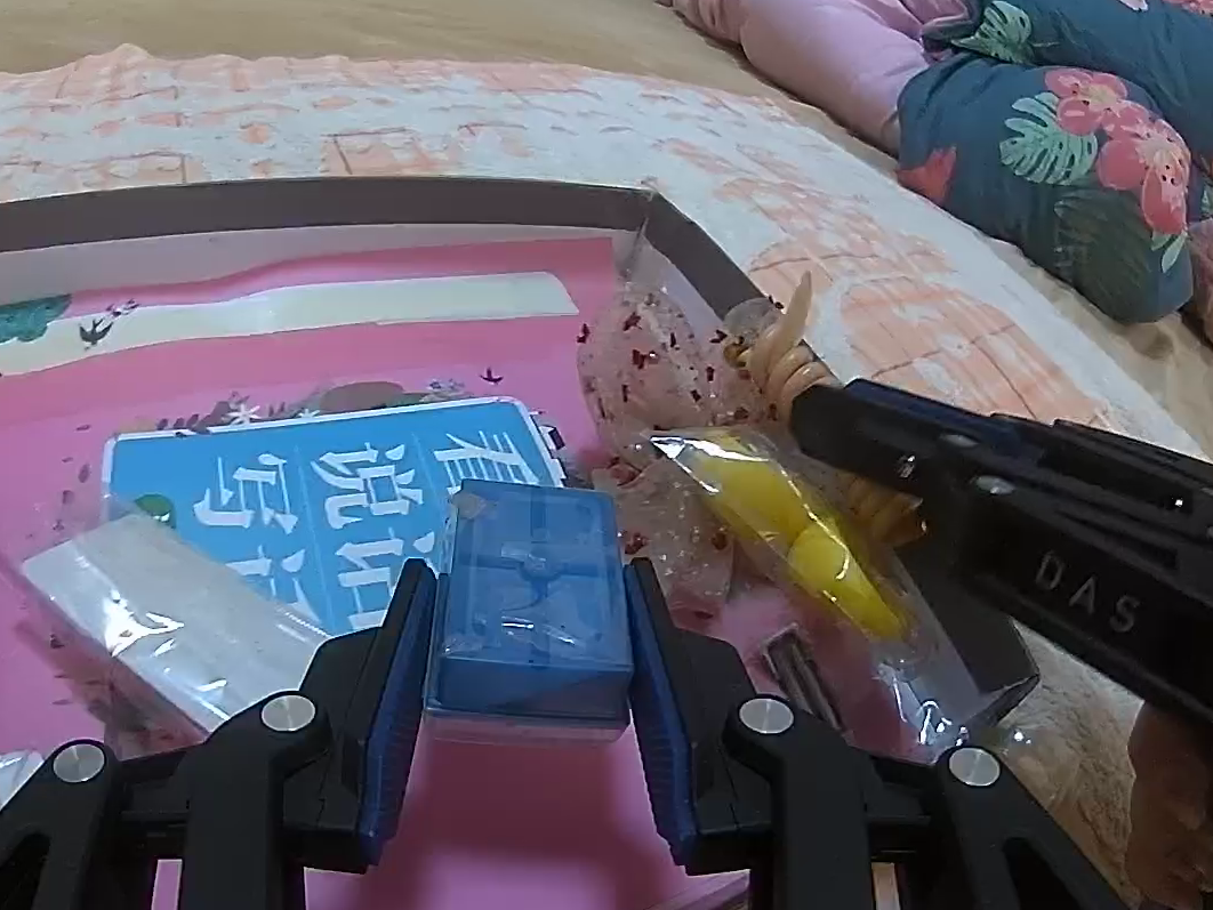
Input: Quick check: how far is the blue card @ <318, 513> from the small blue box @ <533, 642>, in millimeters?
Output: Roughly 87 millimeters in a straight line.
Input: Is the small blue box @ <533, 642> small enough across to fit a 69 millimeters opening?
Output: Yes.
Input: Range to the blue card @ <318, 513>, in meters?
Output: It's about 0.167 meters away.
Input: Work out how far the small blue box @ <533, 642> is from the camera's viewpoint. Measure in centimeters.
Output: Looks like 9.9 centimeters.
